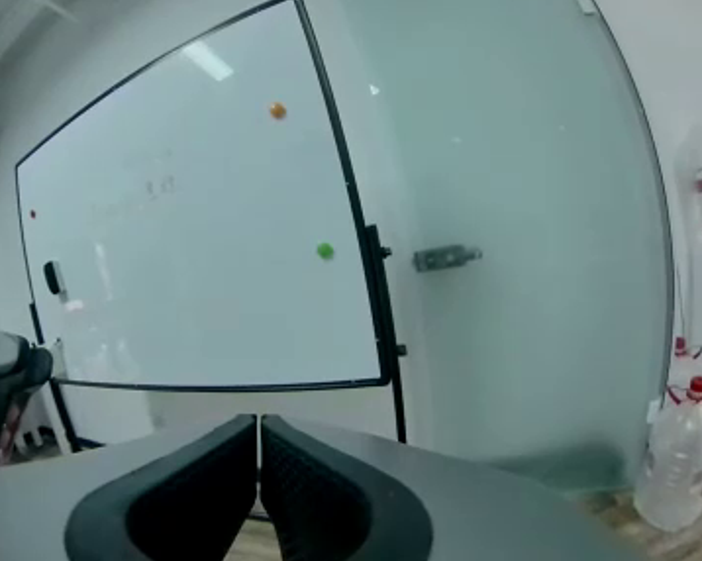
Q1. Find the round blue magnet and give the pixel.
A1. The camera can't see the round blue magnet from here.

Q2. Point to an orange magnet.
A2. column 275, row 112

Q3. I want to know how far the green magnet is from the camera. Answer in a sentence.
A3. It's 0.610 meters away.

